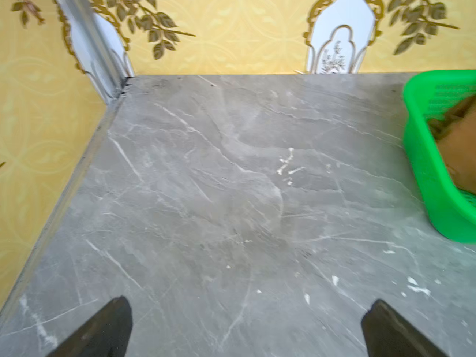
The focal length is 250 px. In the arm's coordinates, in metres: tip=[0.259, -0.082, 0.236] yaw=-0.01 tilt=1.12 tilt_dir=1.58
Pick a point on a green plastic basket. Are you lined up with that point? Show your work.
Green plastic basket: at (469, 219)
Where the gripper would land if lowered vertically: (249, 354)
Error right in the picture ≈ 0.243 m
Error up in the picture ≈ 0.107 m
Picture right, in the arm's axes = (cos(yaw), sin(yaw)) = (cos(-0.01), sin(-0.01)) = (1.000, -0.010)
Picture up, in the arm's axes = (-sin(yaw), cos(yaw)) = (0.010, 1.000)
Move = error right × picture right + error up × picture up = 0.243 × (1.000, -0.010) + 0.107 × (0.010, 1.000) = (0.244, 0.105) m
New position = tip + move = (0.259, -0.082) + (0.244, 0.105) = (0.503, 0.023) m
Distance to move = √(0.244² + 0.105²) = 0.266 m
Lined up (within 0.02 m)? 0.266 ≥ 0.02, so no
